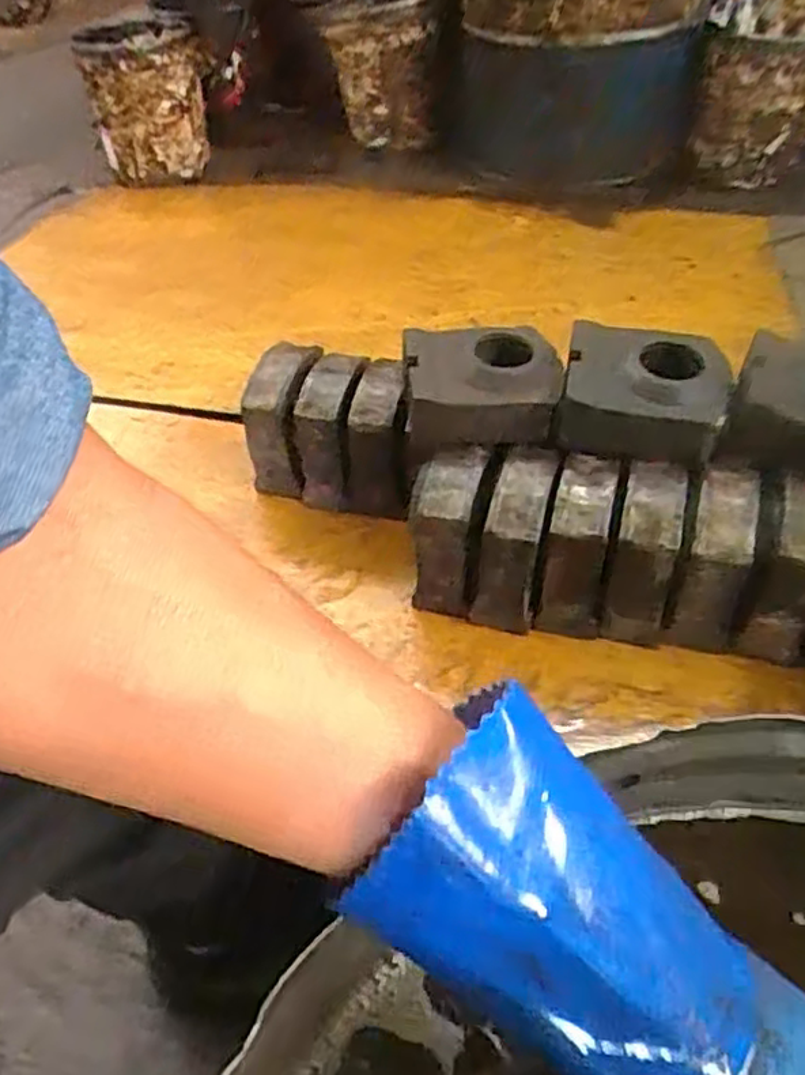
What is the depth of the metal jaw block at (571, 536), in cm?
97.2
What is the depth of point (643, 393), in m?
0.93
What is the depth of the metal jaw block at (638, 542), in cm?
95.0
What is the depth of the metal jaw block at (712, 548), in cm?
94.3
